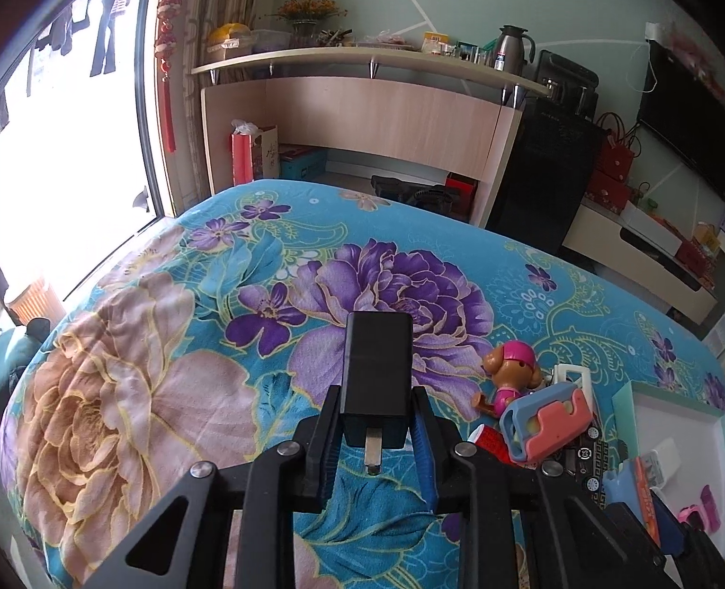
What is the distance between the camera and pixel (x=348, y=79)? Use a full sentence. The camera is separated from pixel (x=348, y=79) by 112 cm.
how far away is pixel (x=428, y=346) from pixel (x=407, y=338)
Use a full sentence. The distance from pixel (x=407, y=338) to pixel (x=428, y=346) is 12 cm.
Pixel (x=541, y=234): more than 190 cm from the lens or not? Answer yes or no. No.
